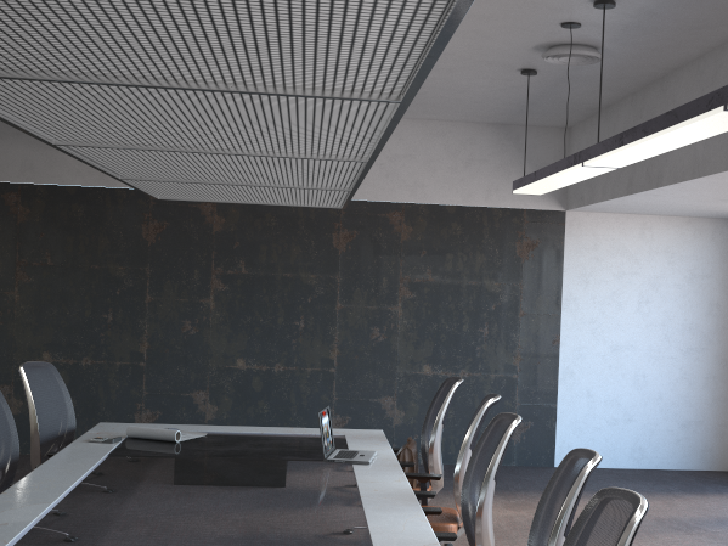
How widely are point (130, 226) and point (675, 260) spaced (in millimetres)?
5326

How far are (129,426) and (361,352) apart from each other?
399 cm

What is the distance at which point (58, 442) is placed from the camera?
7035 millimetres

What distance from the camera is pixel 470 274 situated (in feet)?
34.5

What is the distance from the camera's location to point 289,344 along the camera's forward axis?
410 inches

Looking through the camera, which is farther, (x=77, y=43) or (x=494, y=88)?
(x=494, y=88)

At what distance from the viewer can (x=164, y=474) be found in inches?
218

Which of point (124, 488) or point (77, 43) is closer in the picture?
point (77, 43)

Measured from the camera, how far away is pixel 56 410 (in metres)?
7.02

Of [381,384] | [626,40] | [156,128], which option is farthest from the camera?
[381,384]

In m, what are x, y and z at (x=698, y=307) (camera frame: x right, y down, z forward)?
(3.36, 0.34, 10.64)

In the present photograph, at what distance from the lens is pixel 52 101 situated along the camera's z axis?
353 cm

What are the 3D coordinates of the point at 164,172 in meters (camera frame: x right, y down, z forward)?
(-1.06, -0.54, 5.86)

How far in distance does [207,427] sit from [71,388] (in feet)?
11.5

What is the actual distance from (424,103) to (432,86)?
858 mm

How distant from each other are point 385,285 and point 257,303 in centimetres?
125

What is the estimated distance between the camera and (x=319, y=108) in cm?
339

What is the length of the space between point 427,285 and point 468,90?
2359 millimetres

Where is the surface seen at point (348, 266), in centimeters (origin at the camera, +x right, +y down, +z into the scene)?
(-15, -6, 1045)

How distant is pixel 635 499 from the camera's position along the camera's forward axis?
10.6 feet

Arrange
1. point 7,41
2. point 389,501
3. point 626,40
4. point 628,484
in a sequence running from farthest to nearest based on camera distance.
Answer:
point 628,484, point 626,40, point 389,501, point 7,41

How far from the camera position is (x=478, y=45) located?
7094 millimetres

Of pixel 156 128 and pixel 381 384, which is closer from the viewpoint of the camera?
pixel 156 128
